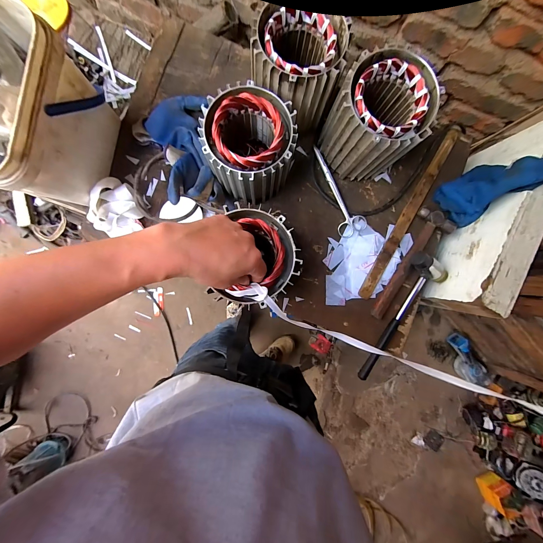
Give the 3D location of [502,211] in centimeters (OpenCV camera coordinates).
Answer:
(39.2, -10.1, 44.5)

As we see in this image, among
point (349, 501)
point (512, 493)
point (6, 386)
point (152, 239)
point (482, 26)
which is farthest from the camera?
point (6, 386)

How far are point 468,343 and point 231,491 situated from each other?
1209mm

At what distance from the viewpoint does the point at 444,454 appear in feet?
3.676

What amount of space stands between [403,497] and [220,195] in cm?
141.9

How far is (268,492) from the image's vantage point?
0.809 ft

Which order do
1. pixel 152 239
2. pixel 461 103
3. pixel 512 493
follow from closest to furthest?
pixel 152 239 < pixel 461 103 < pixel 512 493

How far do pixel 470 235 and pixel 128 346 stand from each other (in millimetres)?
1402

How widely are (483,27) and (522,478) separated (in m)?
1.394

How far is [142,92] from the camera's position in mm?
486

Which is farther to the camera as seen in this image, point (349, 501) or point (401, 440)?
point (401, 440)

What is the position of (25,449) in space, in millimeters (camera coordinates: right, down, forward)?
(-1081, 779, 1151)

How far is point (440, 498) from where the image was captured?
1.088 m

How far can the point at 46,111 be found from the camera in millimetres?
317

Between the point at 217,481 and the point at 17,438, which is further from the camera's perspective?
the point at 17,438

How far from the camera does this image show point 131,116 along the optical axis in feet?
1.588

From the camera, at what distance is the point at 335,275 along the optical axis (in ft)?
1.713

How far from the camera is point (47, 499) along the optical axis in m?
0.167

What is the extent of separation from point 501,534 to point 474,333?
0.744m

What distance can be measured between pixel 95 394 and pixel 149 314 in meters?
0.438

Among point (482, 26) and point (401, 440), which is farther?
point (401, 440)

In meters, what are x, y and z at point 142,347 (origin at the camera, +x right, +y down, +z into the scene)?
(-0.628, 0.371, 1.278)

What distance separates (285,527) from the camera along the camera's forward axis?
0.738ft
